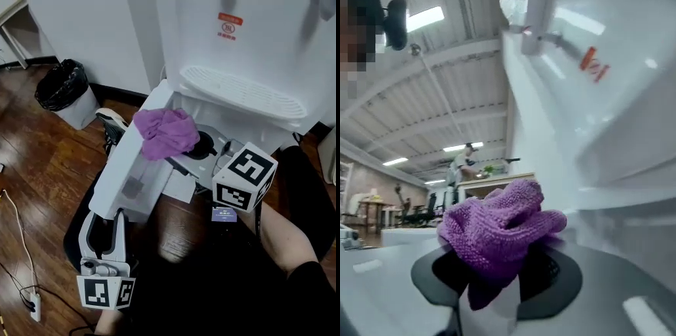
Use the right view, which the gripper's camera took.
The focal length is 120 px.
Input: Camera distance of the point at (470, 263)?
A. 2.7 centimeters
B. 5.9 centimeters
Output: B. 5.9 centimeters
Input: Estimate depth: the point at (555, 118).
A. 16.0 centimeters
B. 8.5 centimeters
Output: A. 16.0 centimeters
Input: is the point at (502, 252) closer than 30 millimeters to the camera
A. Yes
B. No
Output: B. No
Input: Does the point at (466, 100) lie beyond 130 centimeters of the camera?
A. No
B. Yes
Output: B. Yes
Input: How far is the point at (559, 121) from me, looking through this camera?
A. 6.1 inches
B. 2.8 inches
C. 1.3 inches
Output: A. 6.1 inches
